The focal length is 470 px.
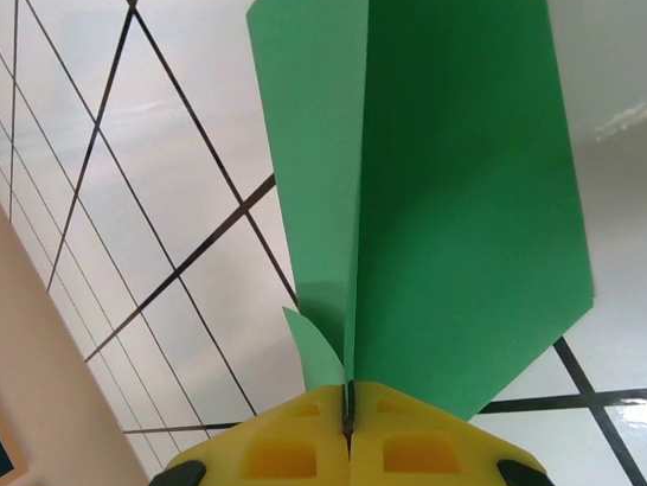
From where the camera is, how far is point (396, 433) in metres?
0.070

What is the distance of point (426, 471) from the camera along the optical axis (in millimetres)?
71

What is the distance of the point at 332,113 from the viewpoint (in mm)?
139

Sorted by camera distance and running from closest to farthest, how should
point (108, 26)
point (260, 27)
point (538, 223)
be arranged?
point (538, 223), point (260, 27), point (108, 26)

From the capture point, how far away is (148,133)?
0.235 meters

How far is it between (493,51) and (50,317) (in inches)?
26.34

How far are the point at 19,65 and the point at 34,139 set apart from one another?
0.209 ft

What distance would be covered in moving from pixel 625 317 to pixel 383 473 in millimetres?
75

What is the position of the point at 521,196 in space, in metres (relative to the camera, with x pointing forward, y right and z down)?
(0.106, 0.046, -0.011)

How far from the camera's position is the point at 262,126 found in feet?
0.554

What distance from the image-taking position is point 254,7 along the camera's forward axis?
14.9 cm

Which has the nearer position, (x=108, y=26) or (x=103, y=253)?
(x=108, y=26)

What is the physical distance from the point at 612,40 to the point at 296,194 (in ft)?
0.342

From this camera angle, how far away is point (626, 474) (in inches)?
4.63

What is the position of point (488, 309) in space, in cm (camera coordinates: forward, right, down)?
(12.0, 4.3, 1.7)

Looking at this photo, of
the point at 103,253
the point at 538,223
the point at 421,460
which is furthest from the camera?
the point at 103,253

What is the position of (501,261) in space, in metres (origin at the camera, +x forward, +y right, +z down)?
(0.114, 0.044, 0.005)

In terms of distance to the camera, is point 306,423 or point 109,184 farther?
point 109,184

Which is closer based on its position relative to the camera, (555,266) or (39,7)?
(555,266)

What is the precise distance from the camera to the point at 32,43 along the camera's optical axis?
0.303m

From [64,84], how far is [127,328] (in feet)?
0.665

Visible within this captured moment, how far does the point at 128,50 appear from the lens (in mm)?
218

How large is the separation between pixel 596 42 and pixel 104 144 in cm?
26.7
